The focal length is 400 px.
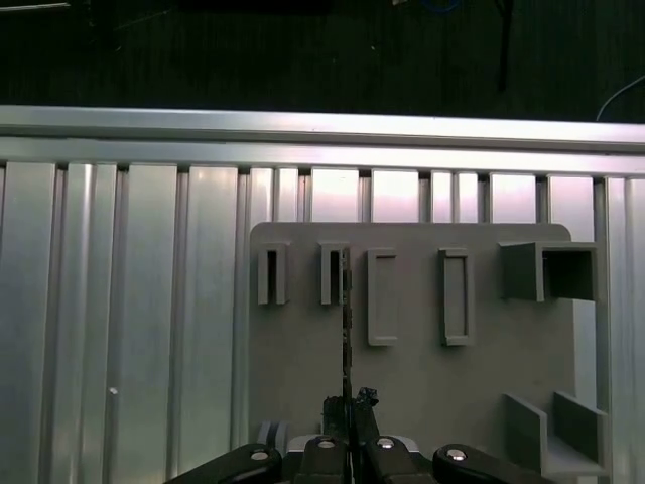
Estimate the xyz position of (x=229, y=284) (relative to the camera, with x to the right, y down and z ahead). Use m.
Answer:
(-0.059, 0.024, 0.257)

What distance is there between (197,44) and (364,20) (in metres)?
0.481

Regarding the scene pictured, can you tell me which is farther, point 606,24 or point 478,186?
point 606,24

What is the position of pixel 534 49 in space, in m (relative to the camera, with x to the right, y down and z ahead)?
(0.627, -0.579, 1.158)

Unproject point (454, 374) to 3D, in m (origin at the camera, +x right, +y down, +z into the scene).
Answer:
(0.084, 0.080, 0.251)

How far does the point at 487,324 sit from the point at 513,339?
0.020 metres

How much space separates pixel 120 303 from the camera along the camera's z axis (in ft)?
0.835

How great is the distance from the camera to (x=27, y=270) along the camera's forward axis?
25.3 centimetres

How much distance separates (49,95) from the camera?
109.3 centimetres

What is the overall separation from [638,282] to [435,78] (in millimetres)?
1008

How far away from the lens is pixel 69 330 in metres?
0.252

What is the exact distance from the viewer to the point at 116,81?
1099 mm

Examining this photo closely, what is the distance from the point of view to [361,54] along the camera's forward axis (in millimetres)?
1128

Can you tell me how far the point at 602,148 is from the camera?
271mm

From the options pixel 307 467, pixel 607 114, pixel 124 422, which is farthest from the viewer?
pixel 607 114

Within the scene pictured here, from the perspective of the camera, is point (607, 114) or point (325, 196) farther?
point (607, 114)

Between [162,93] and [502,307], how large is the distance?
110.8 cm

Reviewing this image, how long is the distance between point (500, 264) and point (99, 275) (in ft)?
0.846

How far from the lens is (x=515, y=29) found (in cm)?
116.0

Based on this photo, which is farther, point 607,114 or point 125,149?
point 607,114

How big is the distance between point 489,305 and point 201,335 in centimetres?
18.5

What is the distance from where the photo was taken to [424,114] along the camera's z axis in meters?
1.120

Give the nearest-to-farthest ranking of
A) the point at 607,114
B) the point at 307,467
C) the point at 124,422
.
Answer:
the point at 307,467 → the point at 124,422 → the point at 607,114
